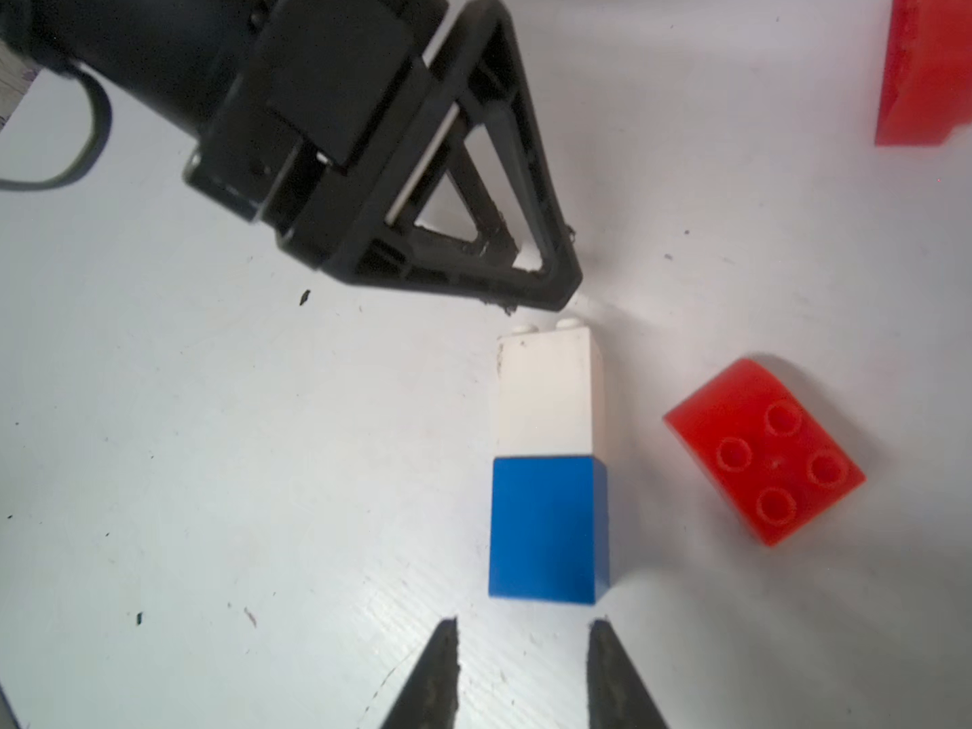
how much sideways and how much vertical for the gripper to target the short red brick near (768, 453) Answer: 7.2 centimeters right; 1.3 centimeters up
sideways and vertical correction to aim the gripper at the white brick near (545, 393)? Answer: 1.0 centimeters right; 2.0 centimeters up
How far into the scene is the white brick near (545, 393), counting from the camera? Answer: 14.7 centimeters
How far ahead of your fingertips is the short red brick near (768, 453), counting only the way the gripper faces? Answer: 4.7 centimeters
